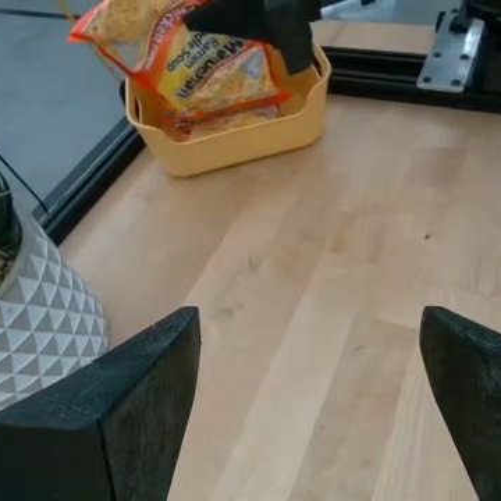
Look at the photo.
Up-down offset from the TCP line to the pale bin located at [252, 141], per the wrist camera, in mm? No need to be exact. Count up as positive. +8
For the gripper to line up with the packet located at [206, 70], what vertical move in the gripper's frame is needed, in mm? No need to be exact. Positive means up. +75
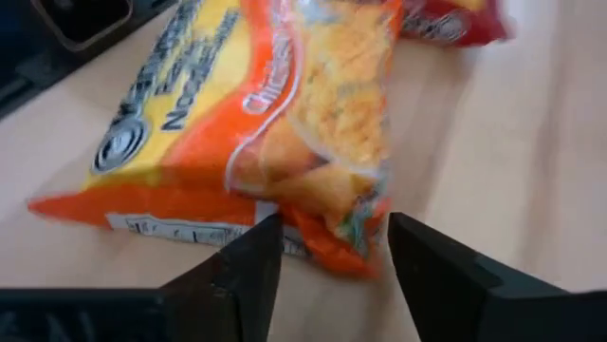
Up-down offset from the TCP line to the packet located at [245, 131], per the wrist camera, in mm? No need to be exact. Use signs: + is up. +33
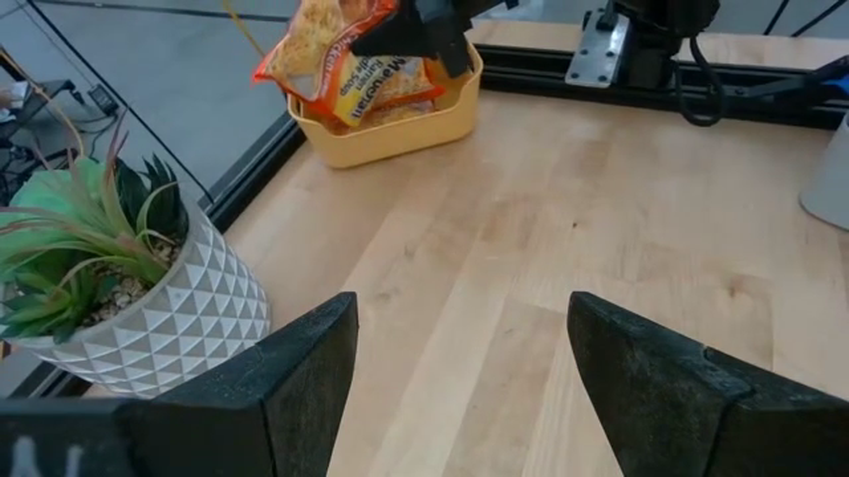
Up-down offset from the TCP line to the packet located at [346, 84], per the wrist camera, in mm? No need to be exact. Count up as positive. +58
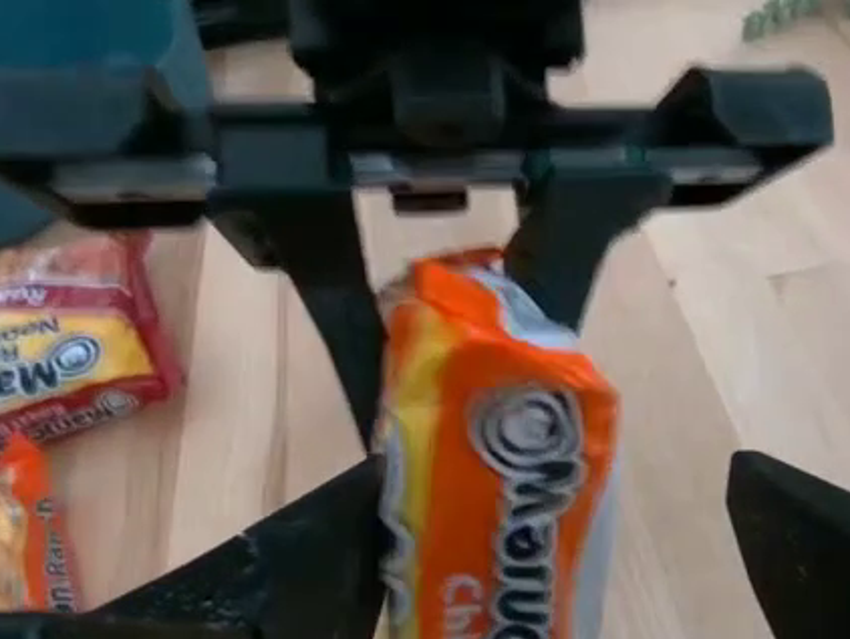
Up-down offset from the TCP line to the orange-yellow packet located at [498, 424], per the wrist camera, in mm? No need to be exact. Positive means up. +19
